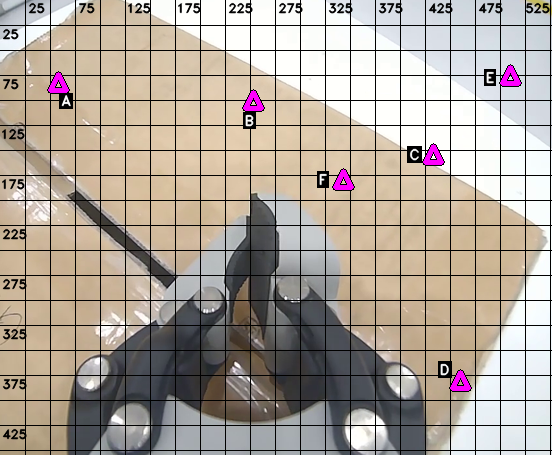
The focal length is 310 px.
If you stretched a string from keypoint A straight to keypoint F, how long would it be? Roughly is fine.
About 18 cm.
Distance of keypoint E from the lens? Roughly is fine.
Estimated at 131 cm.
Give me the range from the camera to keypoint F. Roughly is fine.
The camera is 15 cm from keypoint F.
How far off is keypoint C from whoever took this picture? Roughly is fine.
About 36 cm from the camera.
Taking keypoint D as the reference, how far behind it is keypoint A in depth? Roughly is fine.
6 cm farther.
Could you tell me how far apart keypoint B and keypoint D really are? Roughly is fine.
Best guess: 16 cm.
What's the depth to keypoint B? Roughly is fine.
It's roughly 17 cm from the lens.
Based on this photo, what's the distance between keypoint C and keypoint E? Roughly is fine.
Roughly 138 cm in a straight line.
